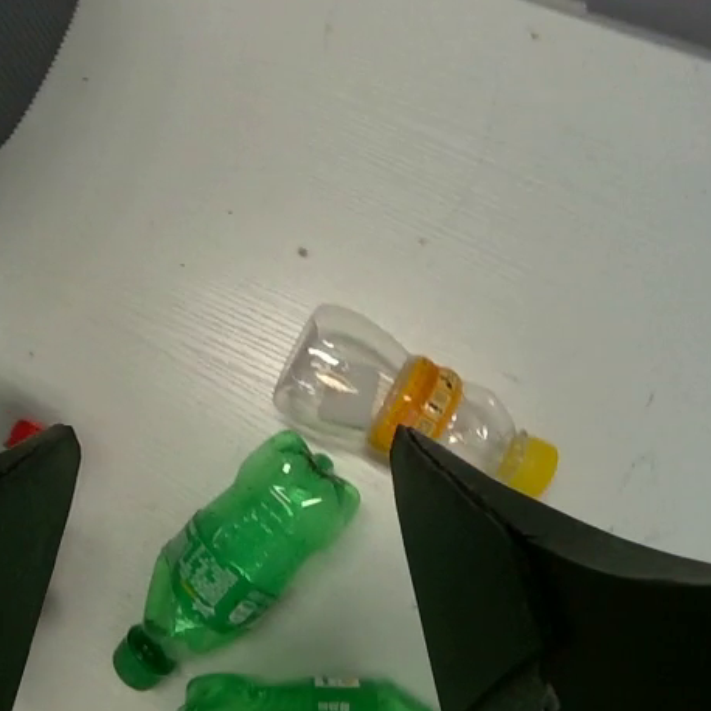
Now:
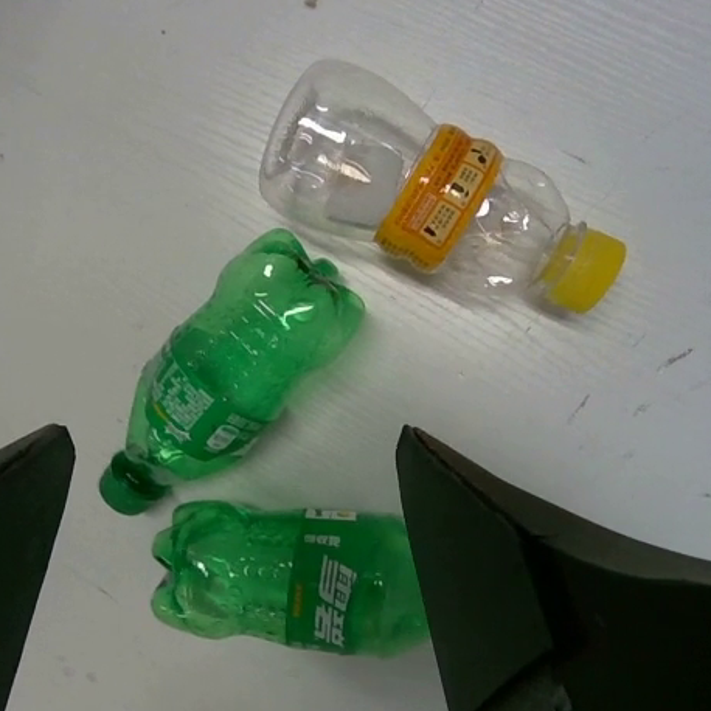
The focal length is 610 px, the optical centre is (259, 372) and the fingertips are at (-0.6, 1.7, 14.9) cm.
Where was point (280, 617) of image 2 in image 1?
out of view
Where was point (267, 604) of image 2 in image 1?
out of view
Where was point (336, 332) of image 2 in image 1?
[338, 518]
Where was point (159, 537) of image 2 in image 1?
out of view
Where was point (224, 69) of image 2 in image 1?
[232, 296]
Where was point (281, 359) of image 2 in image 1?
[296, 542]
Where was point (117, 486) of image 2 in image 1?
[132, 660]
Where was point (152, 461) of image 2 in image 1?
[168, 636]
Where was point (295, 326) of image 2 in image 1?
[307, 513]
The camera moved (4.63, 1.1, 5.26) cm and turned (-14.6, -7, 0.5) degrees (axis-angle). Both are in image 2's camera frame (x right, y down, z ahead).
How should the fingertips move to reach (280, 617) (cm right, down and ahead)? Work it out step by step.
In image 1: out of view, so can't triangulate
Depth ≈ 25.2 cm
Right of the camera = (x − centre x) × depth ÷ focal length = (280 − 259) × 25.2 ÷ 610 = 0.9 cm
Down from the camera = (y − centre y) × depth ÷ focal length = (617 − 372) × 25.2 ÷ 610 = 10.1 cm
From the fingertips = (right, down, depth) − fingertips = (0.9, 10.1, 25.2) − (-0.6, 1.7, 14.9) = (1.5, 8.4, 10.3) cm
Is that point where the fingertips would close? no
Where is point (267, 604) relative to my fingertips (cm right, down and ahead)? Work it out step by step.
In image 1: out of view, so can't triangulate
Depth ≈ 25.4 cm
Right of the camera = (x − centre x) × depth ÷ focal length = (267 − 259) × 25.4 ÷ 610 = 0.3 cm
Down from the camera = (y − centre y) × depth ÷ focal length = (604 − 372) × 25.4 ÷ 610 = 9.7 cm
From the fingertips = (right, down, depth) − fingertips = (0.3, 9.7, 25.4) − (-0.6, 1.7, 14.9) = (0.9, 8.0, 10.5) cm
Is that point where the fingertips would close? no
